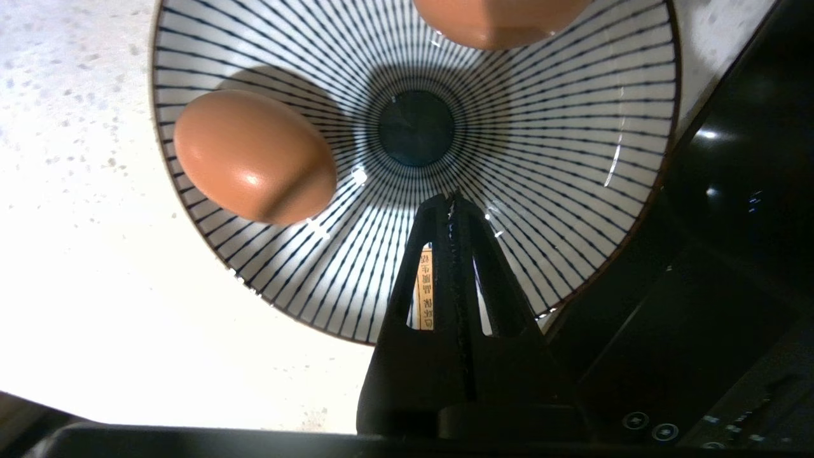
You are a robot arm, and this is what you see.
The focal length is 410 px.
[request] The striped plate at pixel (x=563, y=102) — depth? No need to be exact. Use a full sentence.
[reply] The camera is separated from the striped plate at pixel (x=563, y=102) by 15 centimetres.
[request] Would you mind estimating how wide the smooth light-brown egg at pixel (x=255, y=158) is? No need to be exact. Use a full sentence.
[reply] The smooth light-brown egg at pixel (x=255, y=158) has a width of 6 centimetres.
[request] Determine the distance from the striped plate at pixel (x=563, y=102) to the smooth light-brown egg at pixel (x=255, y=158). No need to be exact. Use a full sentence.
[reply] Taking depth into account, the striped plate at pixel (x=563, y=102) and the smooth light-brown egg at pixel (x=255, y=158) are 11 centimetres apart.
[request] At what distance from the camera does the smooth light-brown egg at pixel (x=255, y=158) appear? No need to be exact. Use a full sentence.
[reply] From where the picture was taken, the smooth light-brown egg at pixel (x=255, y=158) is about 13 centimetres away.
